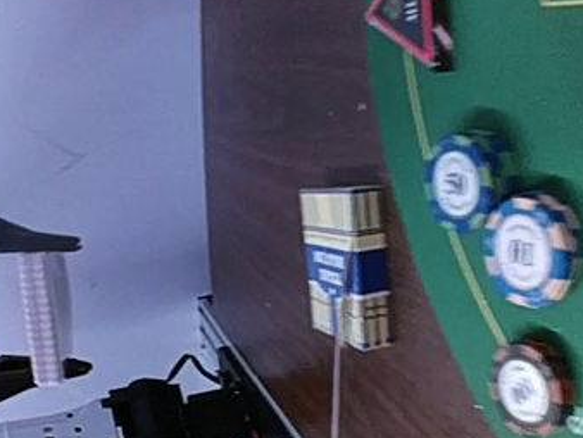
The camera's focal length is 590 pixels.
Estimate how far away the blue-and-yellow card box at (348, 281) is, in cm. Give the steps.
Physical size: about 9.0 cm
Opposite edges: (340, 188), (354, 346)
Size in pixels = sqrt((354 - 340)^2 + (346 - 188)^2) = 159 px
Distance from the camera = focal length * physical size / size in pixels = 590 * 9.0 / 159 = 33.4 cm
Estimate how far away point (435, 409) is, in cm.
29.4
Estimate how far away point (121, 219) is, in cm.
70.2
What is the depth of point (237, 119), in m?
0.535
